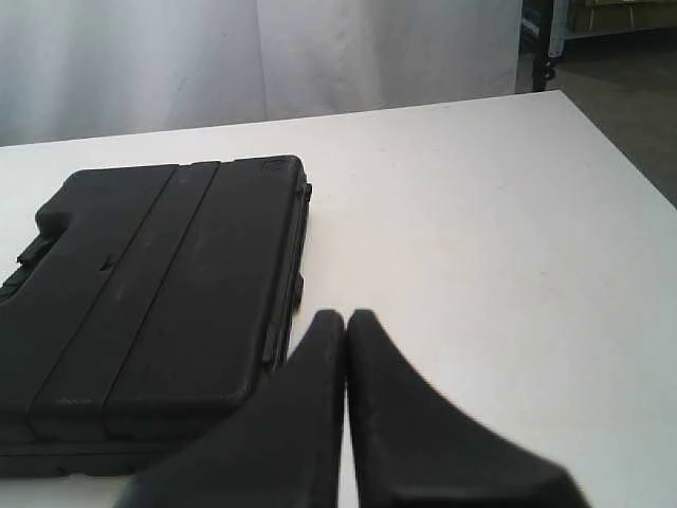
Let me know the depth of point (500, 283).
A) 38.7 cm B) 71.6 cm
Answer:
A
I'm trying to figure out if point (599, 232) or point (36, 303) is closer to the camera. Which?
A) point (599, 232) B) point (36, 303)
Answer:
B
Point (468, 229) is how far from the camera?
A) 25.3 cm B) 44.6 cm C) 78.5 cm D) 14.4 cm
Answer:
B
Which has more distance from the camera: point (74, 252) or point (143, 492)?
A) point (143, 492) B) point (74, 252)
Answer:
B
